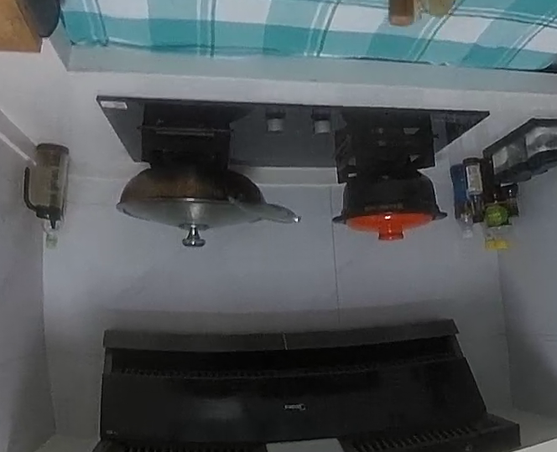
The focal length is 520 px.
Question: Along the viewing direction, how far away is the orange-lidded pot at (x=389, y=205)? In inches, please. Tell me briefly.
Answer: Somewhere near 41.0 in.

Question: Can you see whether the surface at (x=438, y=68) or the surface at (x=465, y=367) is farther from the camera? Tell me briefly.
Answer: The surface at (x=465, y=367) is further away.

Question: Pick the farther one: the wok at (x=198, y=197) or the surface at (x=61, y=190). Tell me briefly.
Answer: Probably the surface at (x=61, y=190).

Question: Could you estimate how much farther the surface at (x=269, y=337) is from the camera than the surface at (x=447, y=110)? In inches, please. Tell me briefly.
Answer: 14.5 in farther.

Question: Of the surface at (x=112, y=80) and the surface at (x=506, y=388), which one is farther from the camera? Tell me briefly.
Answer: The farther one is the surface at (x=506, y=388).

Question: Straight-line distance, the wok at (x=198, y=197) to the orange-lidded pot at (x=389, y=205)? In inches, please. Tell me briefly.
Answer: Just about 15.2 in.

